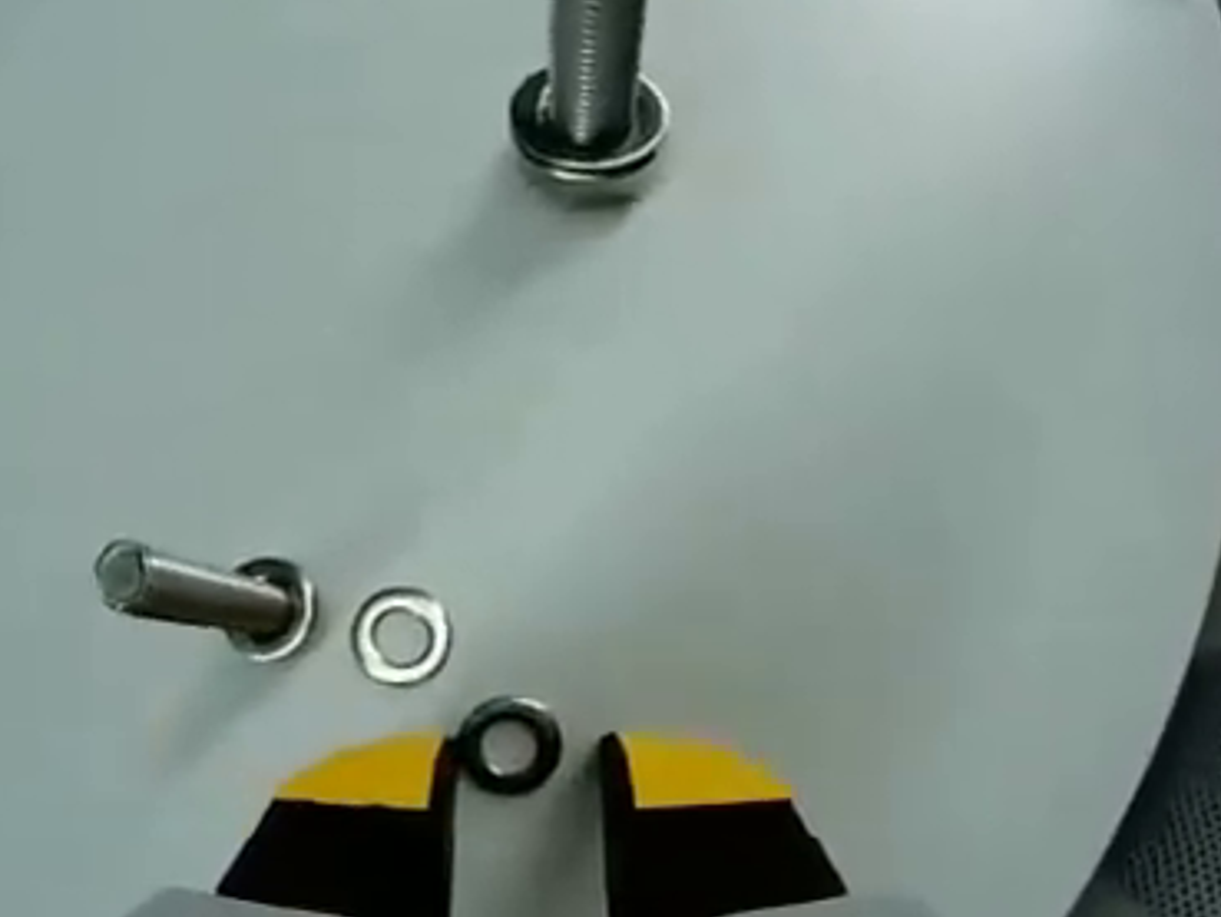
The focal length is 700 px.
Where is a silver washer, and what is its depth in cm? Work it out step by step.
Location: (418, 604)
Edge pixels: (390, 592), (413, 682)
Size in pixels = sqrt((413 - 390)^2 + (682 - 592)^2) = 93 px
True size ≈ 1.8 cm
Distance = focal length * true size / size in pixels = 700 * 1.8 / 93 = 13.5 cm
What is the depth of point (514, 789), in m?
0.117
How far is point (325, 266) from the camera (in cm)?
15.3
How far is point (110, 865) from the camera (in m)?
0.112
